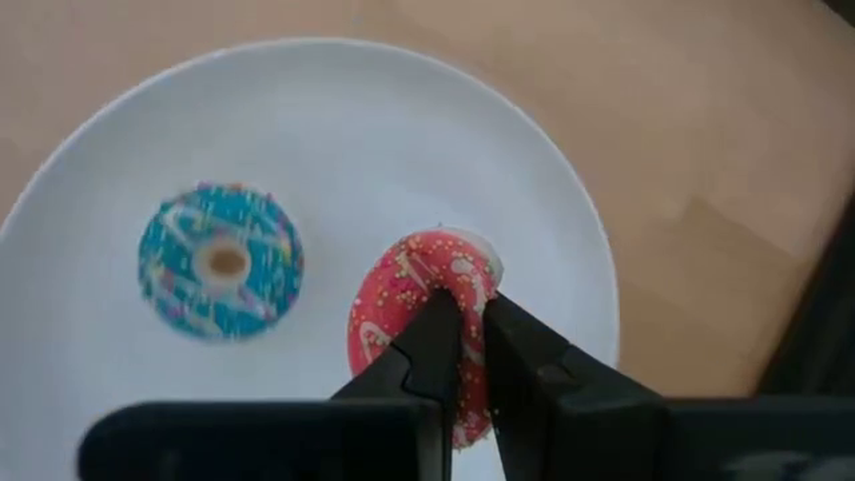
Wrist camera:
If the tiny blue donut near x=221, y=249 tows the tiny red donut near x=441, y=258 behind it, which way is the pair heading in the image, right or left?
Left
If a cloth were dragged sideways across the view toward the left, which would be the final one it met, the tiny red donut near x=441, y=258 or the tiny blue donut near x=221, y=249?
The tiny blue donut
